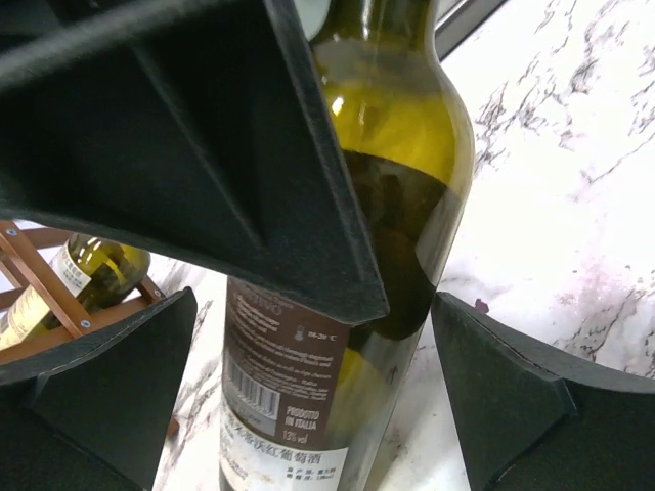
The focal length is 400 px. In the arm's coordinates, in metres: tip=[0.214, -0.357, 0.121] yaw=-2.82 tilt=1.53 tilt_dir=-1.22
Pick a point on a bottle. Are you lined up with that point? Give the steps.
Bottle: pixel (312, 381)
Going straight down, the gripper lands at: (435, 380)
Error right in the image ≈ 0.005 m, ignoring height (the point only appears left of the landing spot because of the viewpoint)
Error up in the image ≈ -0.032 m
Image right, in the arm's axes = (cos(yaw), sin(yaw)) = (cos(-2.82), sin(-2.82)) = (-0.949, -0.316)
Image up, in the arm's axes = (-sin(yaw), cos(yaw)) = (0.316, -0.949)
Move = error right × image right + error up × image up = 0.005 × (-0.949, -0.316) + (-0.032) × (0.316, -0.949) = (-0.015, 0.029) m
Goal = tip + move = (0.214, -0.357) + (-0.015, 0.029) = (0.199, -0.328) m
Distance to move = √((-0.015)² + 0.029²) = 0.033 m
Lined up (within 0.02 m)? 0.033 ≥ 0.02, so no
